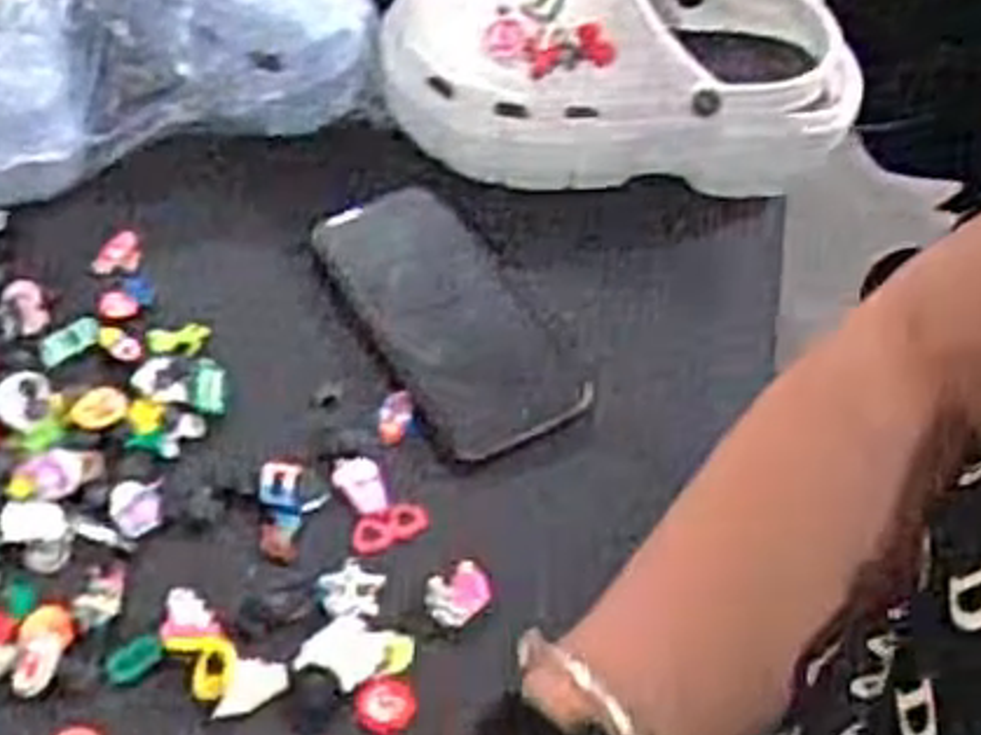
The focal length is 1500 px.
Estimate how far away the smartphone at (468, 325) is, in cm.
77.7
